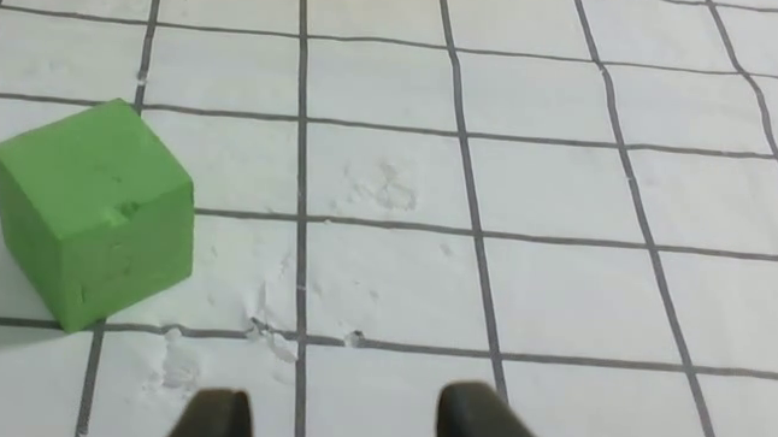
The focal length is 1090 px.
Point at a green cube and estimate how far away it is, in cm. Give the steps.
Pixel: (96, 193)
Edge pixels: (55, 123), (141, 299)
Span in the image = sqrt((141 - 55)^2 + (299 - 123)^2) = 196 px
Actual span: about 4.6 cm
Depth = focal length * actual span / span in the image = 1090 * 4.6 / 196 = 25.6 cm
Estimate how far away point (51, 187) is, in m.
0.240
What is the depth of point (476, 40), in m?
0.353
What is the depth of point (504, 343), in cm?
26.6
